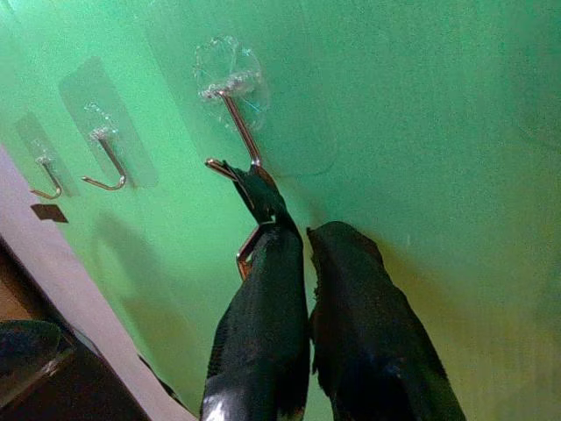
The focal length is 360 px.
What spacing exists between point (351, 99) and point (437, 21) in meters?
0.023

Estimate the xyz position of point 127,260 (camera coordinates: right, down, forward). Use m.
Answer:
(-0.101, 0.036, 0.234)

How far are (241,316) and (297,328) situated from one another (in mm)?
11

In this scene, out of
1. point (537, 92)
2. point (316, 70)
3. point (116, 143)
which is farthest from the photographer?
point (116, 143)

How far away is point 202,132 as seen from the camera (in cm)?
11.6

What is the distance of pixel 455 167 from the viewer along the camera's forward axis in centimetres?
7.6

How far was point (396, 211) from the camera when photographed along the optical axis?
90mm

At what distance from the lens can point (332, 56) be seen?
0.079m

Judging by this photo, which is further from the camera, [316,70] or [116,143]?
[116,143]

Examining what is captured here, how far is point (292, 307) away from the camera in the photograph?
0.067 metres

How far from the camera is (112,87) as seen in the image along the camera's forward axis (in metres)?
0.131

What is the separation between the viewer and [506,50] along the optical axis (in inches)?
2.40

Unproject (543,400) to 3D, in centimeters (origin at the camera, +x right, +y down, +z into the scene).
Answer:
(7.1, 5.3, 9.7)

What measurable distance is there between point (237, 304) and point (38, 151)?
0.710ft

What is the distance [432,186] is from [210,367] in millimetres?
60

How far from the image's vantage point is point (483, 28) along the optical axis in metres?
0.061

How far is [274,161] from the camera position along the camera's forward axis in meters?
0.105

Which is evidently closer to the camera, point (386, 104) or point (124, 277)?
point (386, 104)

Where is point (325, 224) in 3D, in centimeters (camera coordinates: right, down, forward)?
(1.3, 0.5, 10.5)

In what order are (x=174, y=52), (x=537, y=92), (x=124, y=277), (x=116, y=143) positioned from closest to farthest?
(x=537, y=92)
(x=174, y=52)
(x=116, y=143)
(x=124, y=277)

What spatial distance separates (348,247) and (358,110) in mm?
33

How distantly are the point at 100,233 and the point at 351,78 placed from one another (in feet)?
0.713

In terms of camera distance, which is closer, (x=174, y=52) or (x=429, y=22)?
(x=429, y=22)
